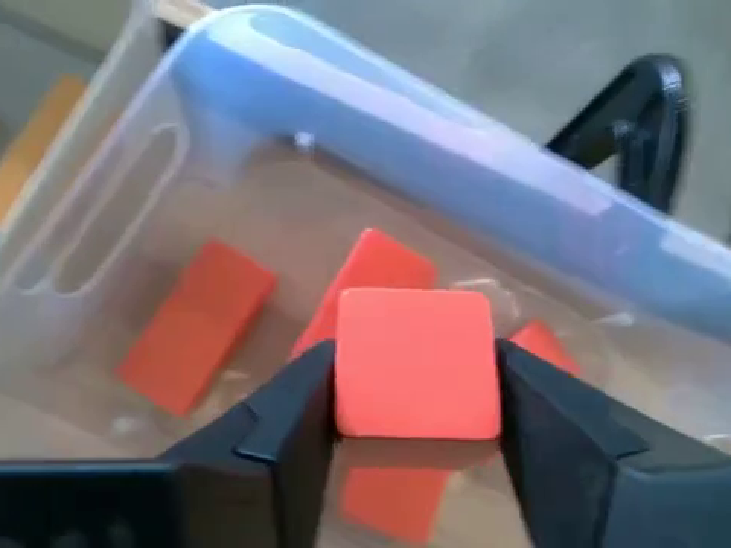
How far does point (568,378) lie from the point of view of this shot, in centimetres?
About 8.4 centimetres.
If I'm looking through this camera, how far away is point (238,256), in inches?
About 7.3 inches.
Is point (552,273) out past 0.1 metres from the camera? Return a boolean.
True
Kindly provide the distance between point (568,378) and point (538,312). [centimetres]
About 12.6 centimetres.
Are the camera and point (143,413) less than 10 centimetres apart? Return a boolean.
False
